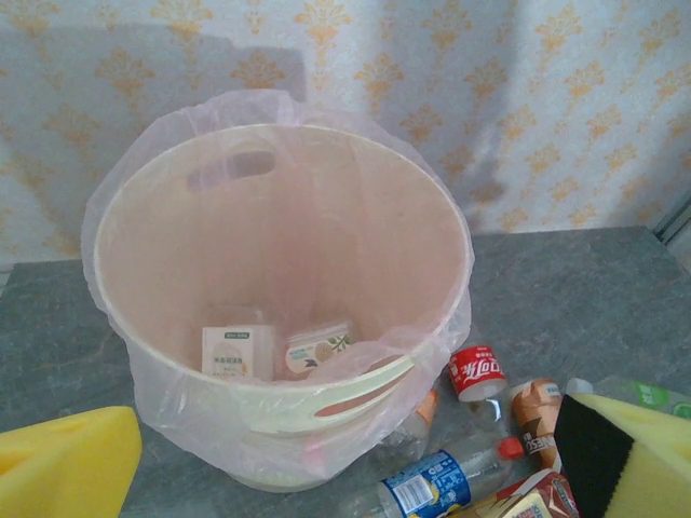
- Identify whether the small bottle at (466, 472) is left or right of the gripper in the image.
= right
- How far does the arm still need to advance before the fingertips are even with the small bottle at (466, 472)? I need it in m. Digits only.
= 0.228
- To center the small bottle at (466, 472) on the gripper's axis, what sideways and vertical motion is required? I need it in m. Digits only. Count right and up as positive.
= (0.125, -0.313)
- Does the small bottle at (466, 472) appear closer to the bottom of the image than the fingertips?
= yes
